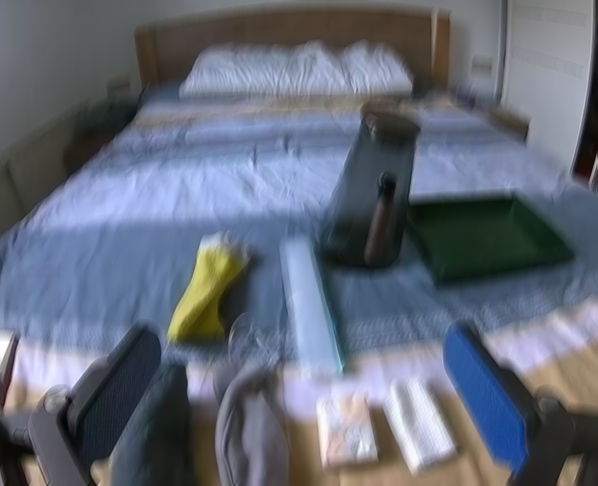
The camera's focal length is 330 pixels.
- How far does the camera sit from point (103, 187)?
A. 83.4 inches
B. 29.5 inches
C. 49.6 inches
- B. 29.5 inches
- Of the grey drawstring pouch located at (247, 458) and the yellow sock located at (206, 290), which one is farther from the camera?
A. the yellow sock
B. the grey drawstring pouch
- A. the yellow sock
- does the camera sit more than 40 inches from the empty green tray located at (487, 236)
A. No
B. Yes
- A. No
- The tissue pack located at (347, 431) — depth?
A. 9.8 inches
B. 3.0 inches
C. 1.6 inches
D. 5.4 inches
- A. 9.8 inches
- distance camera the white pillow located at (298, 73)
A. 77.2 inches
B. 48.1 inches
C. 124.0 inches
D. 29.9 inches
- B. 48.1 inches
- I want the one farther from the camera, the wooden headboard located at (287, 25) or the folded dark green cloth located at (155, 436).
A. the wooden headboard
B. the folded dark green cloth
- A. the wooden headboard
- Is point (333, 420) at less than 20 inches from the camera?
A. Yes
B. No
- A. Yes
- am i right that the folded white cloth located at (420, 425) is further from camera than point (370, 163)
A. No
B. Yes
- A. No
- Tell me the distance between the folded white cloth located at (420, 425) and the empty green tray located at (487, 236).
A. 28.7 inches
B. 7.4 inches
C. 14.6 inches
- C. 14.6 inches
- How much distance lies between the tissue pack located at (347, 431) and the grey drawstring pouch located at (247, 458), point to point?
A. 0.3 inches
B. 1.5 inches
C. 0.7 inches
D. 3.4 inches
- D. 3.4 inches
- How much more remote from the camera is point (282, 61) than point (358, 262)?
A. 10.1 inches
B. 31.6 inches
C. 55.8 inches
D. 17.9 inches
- B. 31.6 inches
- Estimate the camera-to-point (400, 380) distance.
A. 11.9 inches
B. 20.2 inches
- A. 11.9 inches
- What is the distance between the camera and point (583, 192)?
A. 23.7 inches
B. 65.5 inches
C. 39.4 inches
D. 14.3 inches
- A. 23.7 inches
